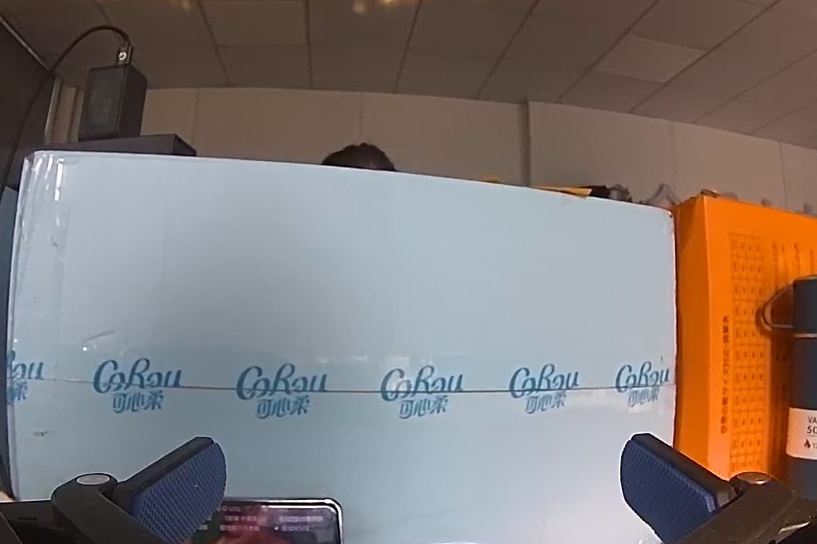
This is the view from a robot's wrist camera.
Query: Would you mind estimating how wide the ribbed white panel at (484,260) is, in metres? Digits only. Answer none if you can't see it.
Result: none
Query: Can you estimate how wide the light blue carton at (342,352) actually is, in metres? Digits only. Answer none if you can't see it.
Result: 0.198
